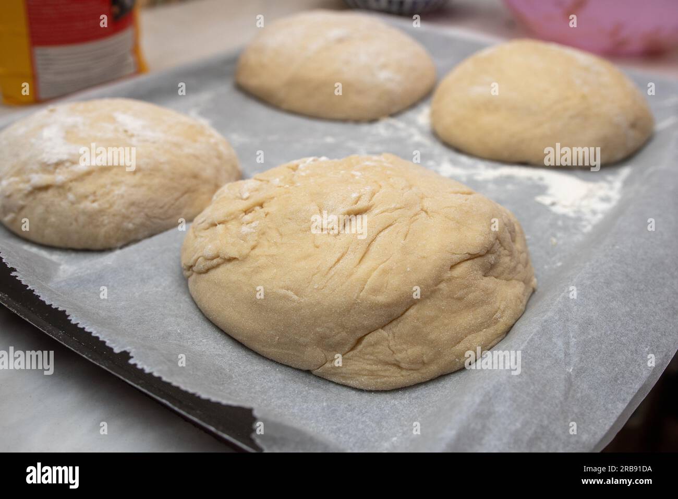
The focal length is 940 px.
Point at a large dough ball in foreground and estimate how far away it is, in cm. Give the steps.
Position in the image: (358, 268)
Edges: (182, 254), (534, 284)
Size in the image = √((534 - 182)² + (284 - 254)²) = 353 px
Real size ≈ 17.0 cm
Depth = focal length · real size / size in the image = 940 · 17.0 / 353 = 45.3 cm
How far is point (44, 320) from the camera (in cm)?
44.5
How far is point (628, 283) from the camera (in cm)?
47.3
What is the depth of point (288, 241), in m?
0.458
